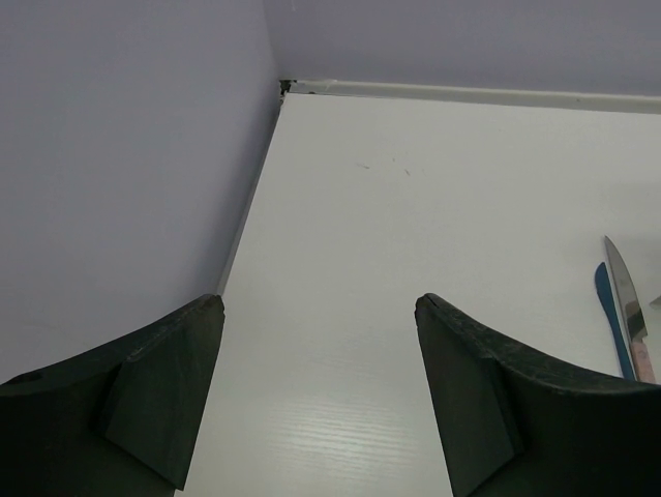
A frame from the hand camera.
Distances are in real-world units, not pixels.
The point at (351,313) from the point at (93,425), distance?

roughly 34.5 centimeters

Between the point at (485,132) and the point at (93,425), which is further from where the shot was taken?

the point at (485,132)

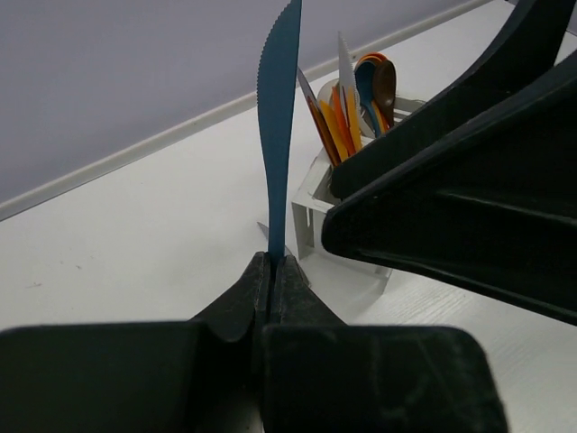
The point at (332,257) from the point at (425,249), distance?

roughly 33.3 centimeters

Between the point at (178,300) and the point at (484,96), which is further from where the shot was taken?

the point at (178,300)

